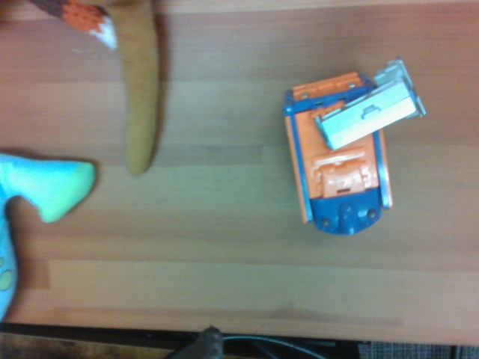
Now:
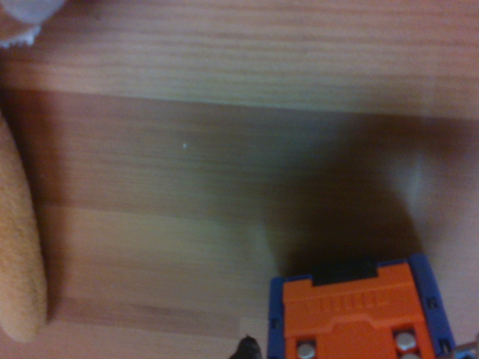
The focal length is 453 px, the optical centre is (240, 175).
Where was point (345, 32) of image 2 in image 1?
out of view
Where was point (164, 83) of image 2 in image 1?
[225, 3]
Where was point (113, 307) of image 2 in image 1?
[190, 150]
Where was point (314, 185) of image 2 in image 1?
[300, 53]
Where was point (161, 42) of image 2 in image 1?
out of view
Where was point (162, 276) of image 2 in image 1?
[219, 123]
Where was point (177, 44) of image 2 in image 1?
out of view
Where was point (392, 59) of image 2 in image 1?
out of view
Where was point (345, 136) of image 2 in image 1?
[313, 23]
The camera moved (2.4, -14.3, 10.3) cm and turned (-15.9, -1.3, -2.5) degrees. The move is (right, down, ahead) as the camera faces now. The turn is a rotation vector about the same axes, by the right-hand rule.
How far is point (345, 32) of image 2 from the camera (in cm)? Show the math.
Same point in image 1: out of view, so can't triangulate
Depth ≈ 11.3 cm
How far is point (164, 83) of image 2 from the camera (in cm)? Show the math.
Same point in image 1: (225, 3)
Lens distortion: small
Without the rotation = (225, 3) rotated by (15.9, 1.3, 2.5) degrees = (246, -163)
Disparity in y = -163 − 83 = -246 px
Pixels from centre = -163 − 175 = -338 px
Depth = (focal length × move down − pixels from centre × move ahead) / disparity = (453 × (-14.3) − (-338) × 10.3) / (-246) = (-6477.9 − (-3481.4)) / (-246) = -2996.5 / (-246) = 12.2 cm
